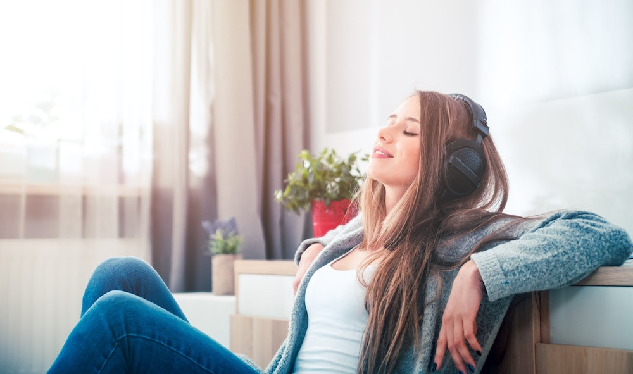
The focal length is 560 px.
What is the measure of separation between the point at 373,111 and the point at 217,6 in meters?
0.74

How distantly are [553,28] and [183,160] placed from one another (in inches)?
50.8

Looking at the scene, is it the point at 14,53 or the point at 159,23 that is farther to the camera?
the point at 159,23

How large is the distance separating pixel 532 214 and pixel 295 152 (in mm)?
1043

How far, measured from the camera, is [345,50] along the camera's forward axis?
2.15 metres

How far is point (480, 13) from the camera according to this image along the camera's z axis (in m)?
1.67

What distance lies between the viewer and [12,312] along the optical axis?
1.67 metres

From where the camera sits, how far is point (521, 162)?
152 cm

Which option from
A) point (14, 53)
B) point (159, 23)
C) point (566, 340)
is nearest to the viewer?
point (566, 340)

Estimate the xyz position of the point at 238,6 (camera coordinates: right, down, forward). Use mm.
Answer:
(-307, -709, 2203)

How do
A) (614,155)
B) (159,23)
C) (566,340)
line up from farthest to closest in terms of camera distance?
(159,23), (614,155), (566,340)

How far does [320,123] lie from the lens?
2281 mm

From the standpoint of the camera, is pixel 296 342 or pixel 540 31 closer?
pixel 296 342

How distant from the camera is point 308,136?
7.70 feet

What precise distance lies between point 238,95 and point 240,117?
0.28 ft

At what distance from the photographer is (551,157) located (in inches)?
57.4

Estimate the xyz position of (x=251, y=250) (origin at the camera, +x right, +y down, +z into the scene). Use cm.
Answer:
(-25, 25, 217)

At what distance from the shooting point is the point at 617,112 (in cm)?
133

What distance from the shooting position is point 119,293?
802 millimetres

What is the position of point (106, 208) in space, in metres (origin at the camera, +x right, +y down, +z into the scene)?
(-0.70, 0.07, 1.87)

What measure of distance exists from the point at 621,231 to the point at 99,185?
157cm

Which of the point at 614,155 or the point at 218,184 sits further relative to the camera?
the point at 218,184

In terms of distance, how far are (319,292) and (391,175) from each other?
26 cm
